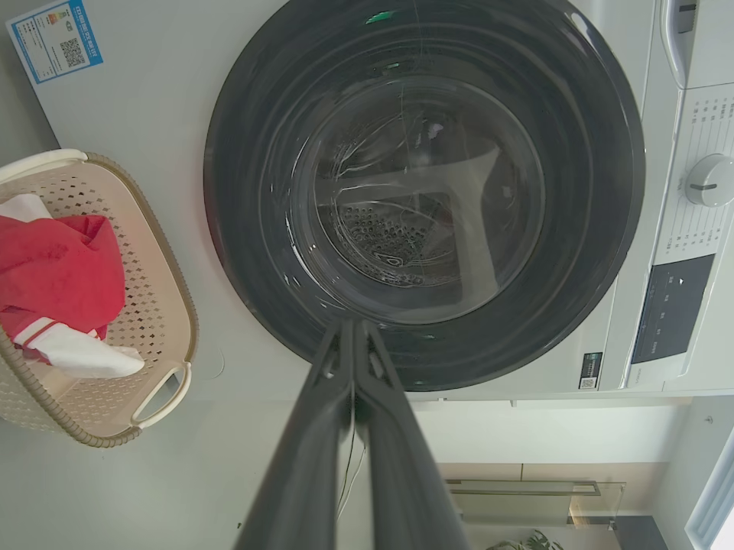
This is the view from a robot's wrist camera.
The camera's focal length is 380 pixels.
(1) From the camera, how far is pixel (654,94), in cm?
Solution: 30 cm
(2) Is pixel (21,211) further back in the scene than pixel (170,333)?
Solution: No
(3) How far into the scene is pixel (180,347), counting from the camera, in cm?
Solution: 45 cm
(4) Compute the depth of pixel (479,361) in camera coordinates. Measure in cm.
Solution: 45 cm
